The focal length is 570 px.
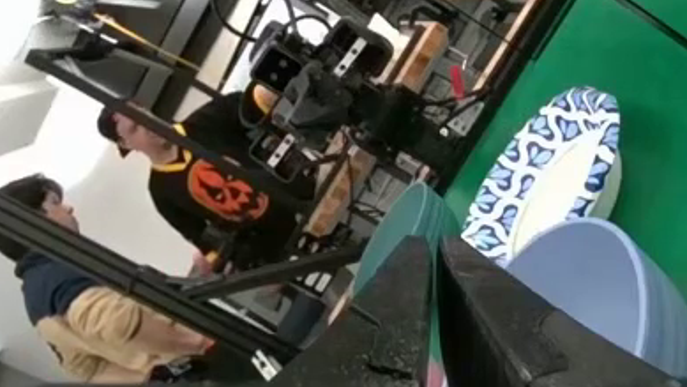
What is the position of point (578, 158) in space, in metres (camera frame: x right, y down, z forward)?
(0.192, -0.029, 0.456)

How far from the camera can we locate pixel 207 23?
391.3 cm

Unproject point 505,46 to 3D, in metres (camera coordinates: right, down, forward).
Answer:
(0.221, -0.199, 0.763)

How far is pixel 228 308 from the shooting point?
87.1 cm

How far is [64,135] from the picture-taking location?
11.285 feet

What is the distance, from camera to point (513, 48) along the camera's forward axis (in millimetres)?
749

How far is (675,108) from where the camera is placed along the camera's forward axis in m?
0.375

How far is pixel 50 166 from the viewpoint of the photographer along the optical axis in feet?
11.345

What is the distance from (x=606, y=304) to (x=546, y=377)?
0.264 metres

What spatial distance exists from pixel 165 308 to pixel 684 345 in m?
0.725

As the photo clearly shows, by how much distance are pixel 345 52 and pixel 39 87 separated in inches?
131.80

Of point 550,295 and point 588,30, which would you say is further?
point 588,30

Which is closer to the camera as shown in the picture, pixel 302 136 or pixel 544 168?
pixel 544 168

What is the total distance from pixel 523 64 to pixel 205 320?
0.559 meters

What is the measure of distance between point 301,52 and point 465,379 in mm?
566

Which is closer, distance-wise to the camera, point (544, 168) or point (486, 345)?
point (486, 345)

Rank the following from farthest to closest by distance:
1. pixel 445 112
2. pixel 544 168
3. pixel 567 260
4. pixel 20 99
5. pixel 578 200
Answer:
1. pixel 20 99
2. pixel 445 112
3. pixel 544 168
4. pixel 578 200
5. pixel 567 260

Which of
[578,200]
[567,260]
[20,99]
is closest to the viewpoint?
[567,260]

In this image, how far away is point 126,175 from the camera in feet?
11.324

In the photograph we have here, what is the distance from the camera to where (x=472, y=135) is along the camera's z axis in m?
0.752

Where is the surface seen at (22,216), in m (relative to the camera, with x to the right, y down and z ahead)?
(-0.423, 0.030, 0.794)

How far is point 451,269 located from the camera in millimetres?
90

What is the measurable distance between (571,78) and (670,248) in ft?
0.992
